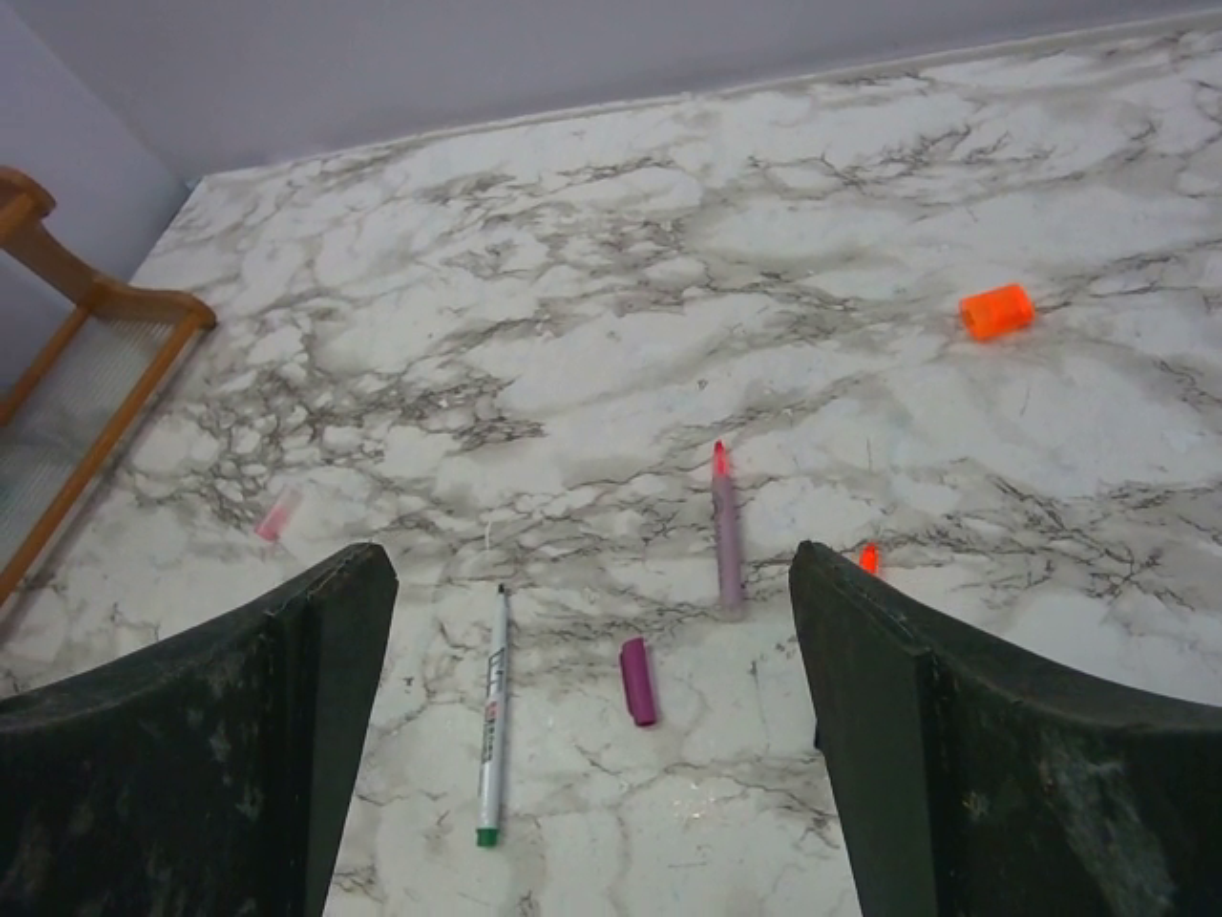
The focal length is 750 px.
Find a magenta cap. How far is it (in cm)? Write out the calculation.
Location: (634, 660)
Edges: (630, 638), (644, 724)
Span in the image = √((644 - 630)² + (724 - 638)²) = 87 px
True span ≈ 4.3 cm
Depth = focal length × true span / span in the image = 750 × 4.3 / 87 = 37.1 cm
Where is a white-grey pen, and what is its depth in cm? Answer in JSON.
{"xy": [499, 654], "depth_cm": 40.4}
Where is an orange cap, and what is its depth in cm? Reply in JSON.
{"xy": [990, 314], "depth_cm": 40.6}
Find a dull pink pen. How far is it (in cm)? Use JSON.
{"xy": [722, 486], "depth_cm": 41.4}
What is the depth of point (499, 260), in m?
0.59
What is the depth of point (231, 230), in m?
0.76
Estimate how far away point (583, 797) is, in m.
0.36
